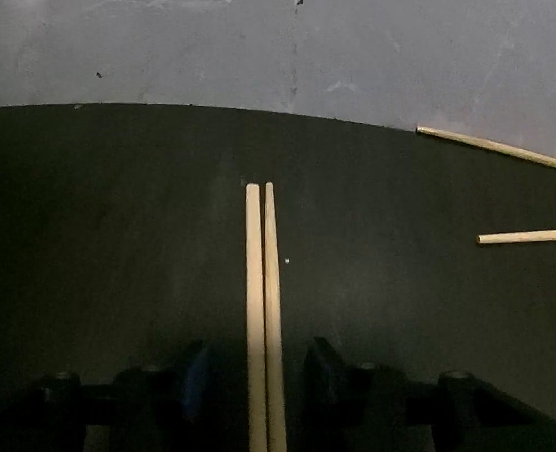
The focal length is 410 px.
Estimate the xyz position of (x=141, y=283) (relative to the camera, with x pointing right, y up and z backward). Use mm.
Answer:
(-64, -27, -185)

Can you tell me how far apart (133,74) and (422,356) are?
26.6 cm

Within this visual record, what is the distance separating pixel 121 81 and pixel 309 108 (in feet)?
0.47

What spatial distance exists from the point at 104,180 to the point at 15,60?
0.17 meters

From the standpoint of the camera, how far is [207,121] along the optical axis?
0.908ft

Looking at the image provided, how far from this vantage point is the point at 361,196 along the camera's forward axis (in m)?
0.23

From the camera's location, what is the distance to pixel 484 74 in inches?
9.06

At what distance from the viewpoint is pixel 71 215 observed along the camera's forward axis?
216mm

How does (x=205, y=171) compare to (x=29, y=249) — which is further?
(x=205, y=171)

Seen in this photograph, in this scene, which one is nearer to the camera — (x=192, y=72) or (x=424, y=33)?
(x=424, y=33)

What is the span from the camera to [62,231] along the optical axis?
8.19 inches

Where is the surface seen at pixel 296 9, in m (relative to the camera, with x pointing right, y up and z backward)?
(0.013, 0.133, -0.228)

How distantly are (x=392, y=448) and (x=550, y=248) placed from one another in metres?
0.20

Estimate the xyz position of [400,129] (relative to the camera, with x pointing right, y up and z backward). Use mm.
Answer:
(85, 67, -273)

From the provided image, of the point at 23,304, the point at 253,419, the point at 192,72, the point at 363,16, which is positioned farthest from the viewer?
the point at 192,72

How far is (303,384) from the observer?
0.14 m

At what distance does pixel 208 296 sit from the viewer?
18.1cm

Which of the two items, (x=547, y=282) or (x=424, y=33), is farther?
(x=424, y=33)

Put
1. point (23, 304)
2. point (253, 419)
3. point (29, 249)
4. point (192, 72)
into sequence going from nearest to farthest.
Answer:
point (253, 419) → point (23, 304) → point (29, 249) → point (192, 72)

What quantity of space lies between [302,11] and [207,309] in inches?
7.18

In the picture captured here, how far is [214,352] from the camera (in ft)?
0.53

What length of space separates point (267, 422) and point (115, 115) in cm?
25.0

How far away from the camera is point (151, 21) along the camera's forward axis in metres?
0.25
